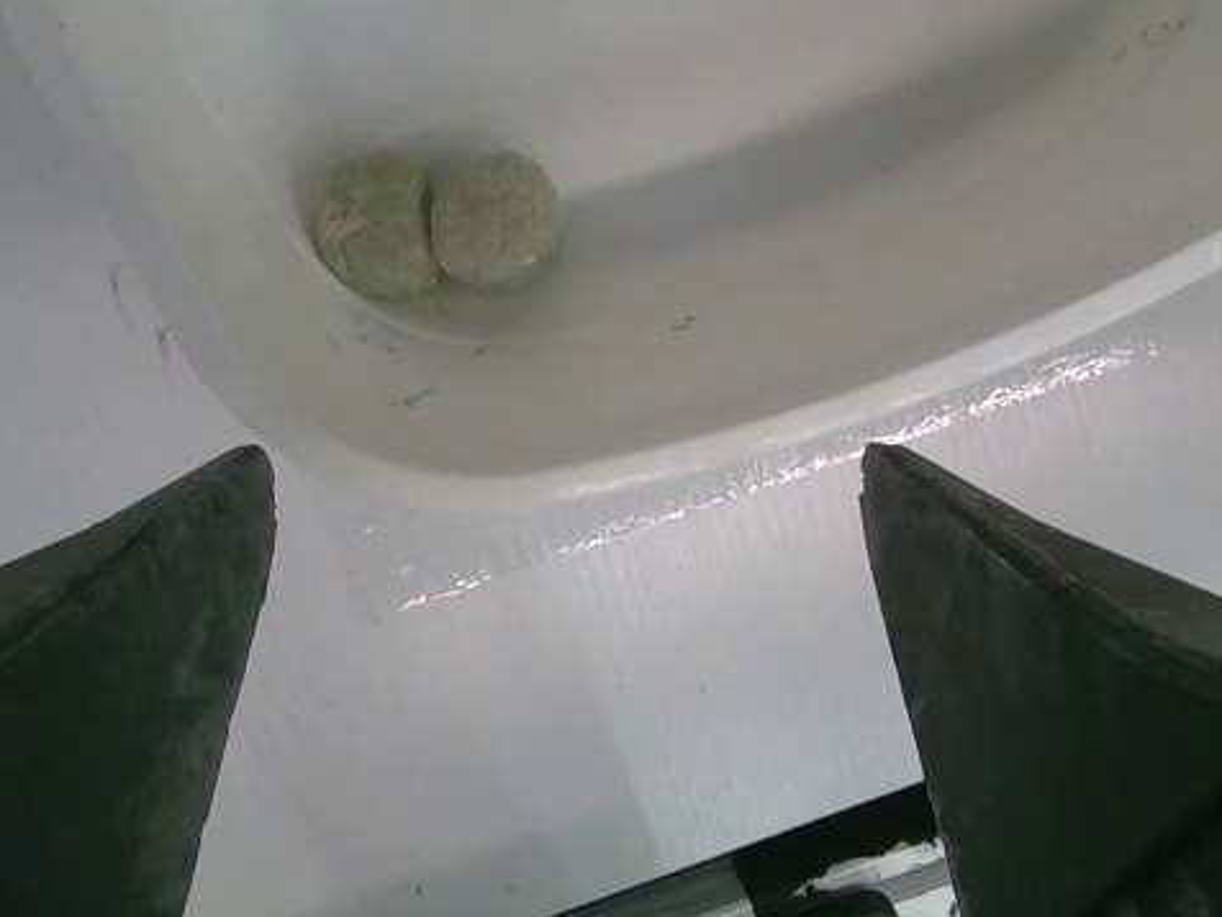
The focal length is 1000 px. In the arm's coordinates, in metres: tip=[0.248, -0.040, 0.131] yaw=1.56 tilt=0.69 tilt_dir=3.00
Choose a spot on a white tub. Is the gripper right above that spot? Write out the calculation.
White tub: at (951, 42)
Where the gripper would land: (528, 348)
Error right in the picture ≈ 0.113 m
Error up in the picture ≈ 0.075 m
Picture right, in the arm's axes = (cos(yaw), sin(yaw)) = (cos(1.56), sin(1.56)) = (0.011, 1.000)
Picture up, in the arm's axes = (-sin(yaw), cos(yaw)) = (-1.000, 0.011)
Move = error right × picture right + error up × picture up = 0.113 × (0.011, 1.000) + 0.075 × (-1.000, 0.011) = (-0.074, 0.114) m
Goal = tip + move = (0.248, -0.040) + (-0.074, 0.114) = (0.174, 0.074) m
Distance to move = √((-0.074)² + 0.114²) = 0.136 m
Lined up (within 0.02 m)? 0.136 ≥ 0.02, so no
